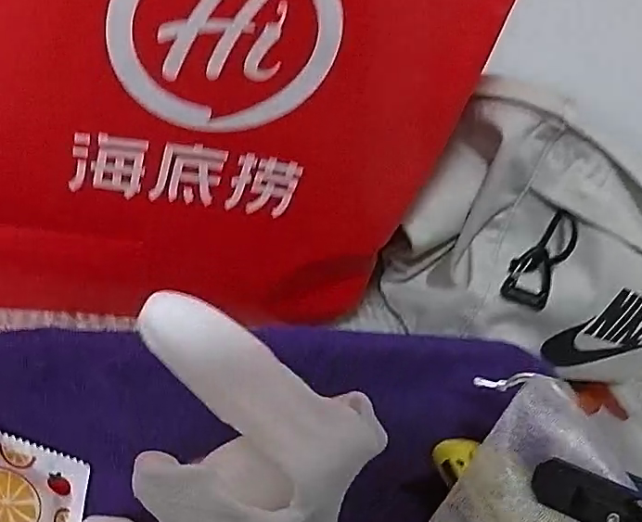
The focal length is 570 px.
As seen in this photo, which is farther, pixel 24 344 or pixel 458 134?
pixel 458 134

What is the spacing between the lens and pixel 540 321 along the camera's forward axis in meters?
0.345

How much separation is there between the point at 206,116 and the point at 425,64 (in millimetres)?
93

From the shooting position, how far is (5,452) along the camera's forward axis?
0.174 metres

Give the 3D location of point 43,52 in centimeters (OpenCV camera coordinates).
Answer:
(-9.4, -8.1, 18.0)

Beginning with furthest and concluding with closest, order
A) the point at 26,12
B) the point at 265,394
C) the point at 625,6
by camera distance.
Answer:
the point at 625,6 > the point at 26,12 > the point at 265,394

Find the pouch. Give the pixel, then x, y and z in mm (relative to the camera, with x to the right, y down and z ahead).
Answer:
(528,498), at (87, 89, 205)

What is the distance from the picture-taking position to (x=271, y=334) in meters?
0.258

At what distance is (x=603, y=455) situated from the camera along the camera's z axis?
20.2 centimetres

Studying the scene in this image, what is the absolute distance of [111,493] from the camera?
198 millimetres

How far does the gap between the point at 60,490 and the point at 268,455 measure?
11.5 cm

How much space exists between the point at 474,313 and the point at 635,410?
0.789 ft

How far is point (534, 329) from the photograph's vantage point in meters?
0.350

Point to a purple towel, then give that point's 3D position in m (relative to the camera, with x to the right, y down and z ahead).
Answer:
(55, 396), at (-0.104, 0.051, 0.202)

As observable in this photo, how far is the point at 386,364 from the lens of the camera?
29.4 centimetres

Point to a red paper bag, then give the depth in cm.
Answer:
(212, 34), 19.6 cm

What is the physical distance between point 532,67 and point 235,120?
0.949 ft

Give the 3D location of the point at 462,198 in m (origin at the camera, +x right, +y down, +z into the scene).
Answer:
(0.083, -0.038, 0.326)

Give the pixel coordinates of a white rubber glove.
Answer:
(250, 442)

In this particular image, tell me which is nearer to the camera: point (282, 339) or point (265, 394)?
point (265, 394)

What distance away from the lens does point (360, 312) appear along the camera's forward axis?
1.187ft
